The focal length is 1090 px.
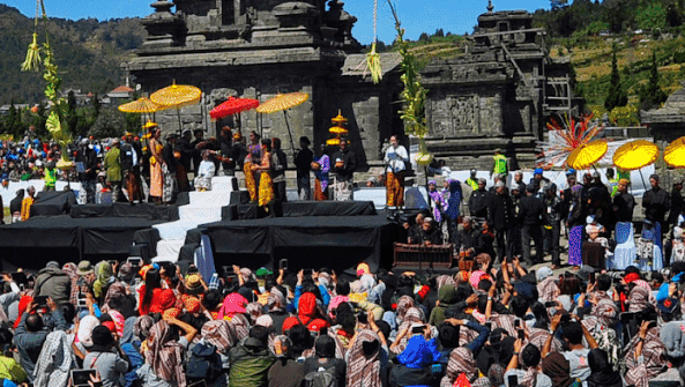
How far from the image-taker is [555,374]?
428 inches

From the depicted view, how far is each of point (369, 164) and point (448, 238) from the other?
1487 cm

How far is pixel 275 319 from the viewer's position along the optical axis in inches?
526

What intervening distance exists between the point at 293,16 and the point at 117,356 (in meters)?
25.8

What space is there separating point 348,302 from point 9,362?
448 cm

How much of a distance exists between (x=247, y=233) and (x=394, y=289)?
21.8 ft

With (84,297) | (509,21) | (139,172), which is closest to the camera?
(84,297)

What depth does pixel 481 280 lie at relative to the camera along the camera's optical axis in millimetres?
16590

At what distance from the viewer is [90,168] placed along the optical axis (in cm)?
2740

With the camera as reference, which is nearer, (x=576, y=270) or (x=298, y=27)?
(x=576, y=270)

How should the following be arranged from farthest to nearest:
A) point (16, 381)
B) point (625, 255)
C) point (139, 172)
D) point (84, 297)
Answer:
point (139, 172)
point (625, 255)
point (84, 297)
point (16, 381)

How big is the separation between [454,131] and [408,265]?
805 inches

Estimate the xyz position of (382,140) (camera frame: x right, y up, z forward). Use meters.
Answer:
(1.35, 1.82, 37.56)

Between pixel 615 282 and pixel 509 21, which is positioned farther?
pixel 509 21

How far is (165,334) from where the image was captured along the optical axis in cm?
1233

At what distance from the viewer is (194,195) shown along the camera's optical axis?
25620 millimetres

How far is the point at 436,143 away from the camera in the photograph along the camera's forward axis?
133 ft

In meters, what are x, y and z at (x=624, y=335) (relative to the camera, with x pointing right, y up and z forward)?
(3.32, -1.68, 13.44)

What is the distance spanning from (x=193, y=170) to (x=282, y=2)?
31.0 ft

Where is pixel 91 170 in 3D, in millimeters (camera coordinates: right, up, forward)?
(-6334, 581, 27205)

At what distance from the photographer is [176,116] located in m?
37.1

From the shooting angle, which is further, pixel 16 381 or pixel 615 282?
pixel 615 282

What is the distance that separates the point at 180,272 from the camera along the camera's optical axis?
20.3 meters
